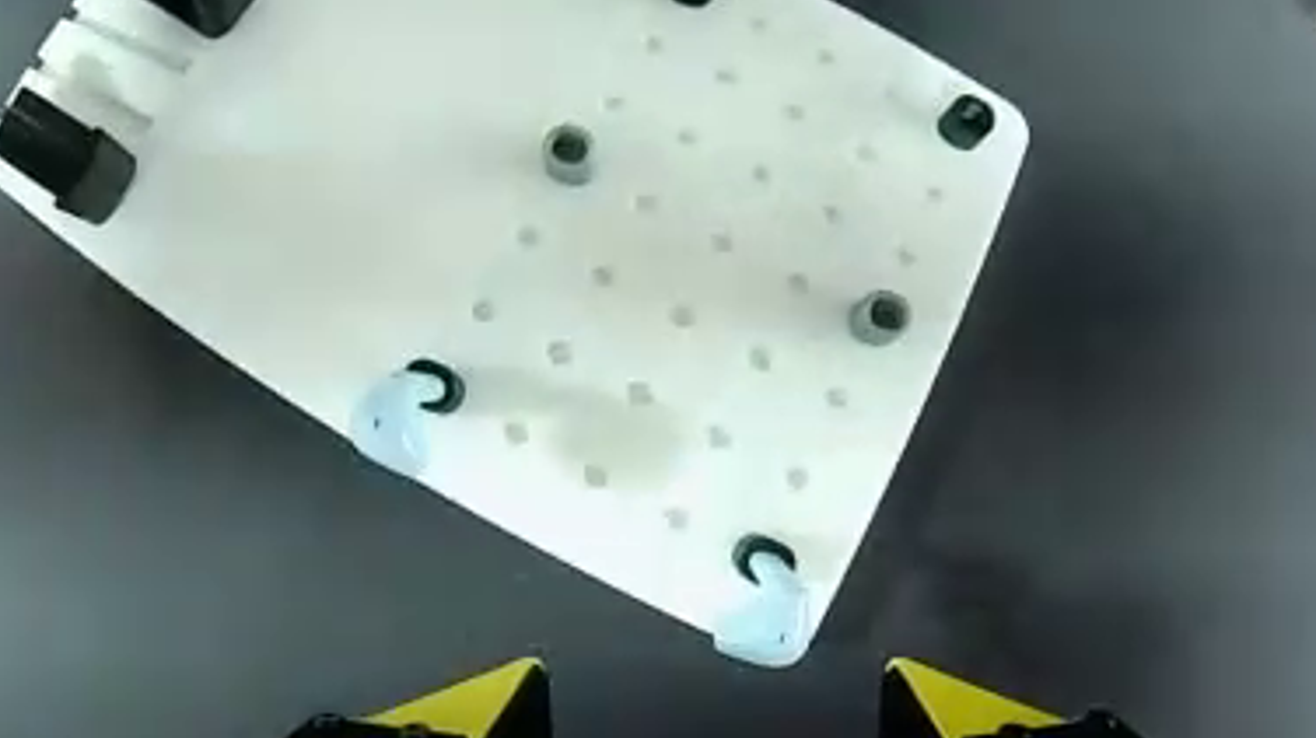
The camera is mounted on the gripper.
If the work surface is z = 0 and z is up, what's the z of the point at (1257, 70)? Approximately 0 mm.
